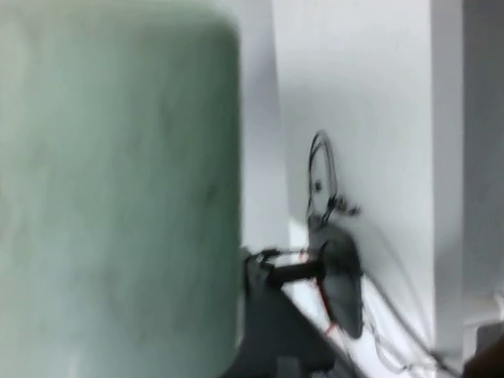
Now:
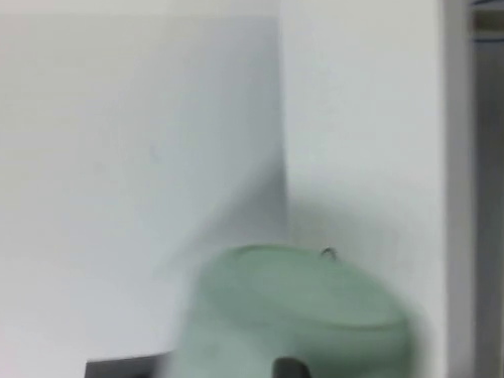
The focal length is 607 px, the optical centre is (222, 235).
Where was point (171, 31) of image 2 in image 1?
out of view
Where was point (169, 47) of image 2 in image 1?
out of view
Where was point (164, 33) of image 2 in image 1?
out of view
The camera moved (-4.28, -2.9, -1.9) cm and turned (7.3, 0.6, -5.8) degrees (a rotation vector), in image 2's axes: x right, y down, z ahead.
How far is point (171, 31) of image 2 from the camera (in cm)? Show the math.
In image 1: out of view, so can't triangulate
Depth by eye ≈ 73.1 cm
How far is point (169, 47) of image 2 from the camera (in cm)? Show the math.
In image 1: out of view, so can't triangulate
Depth by eye ≈ 73.4 cm
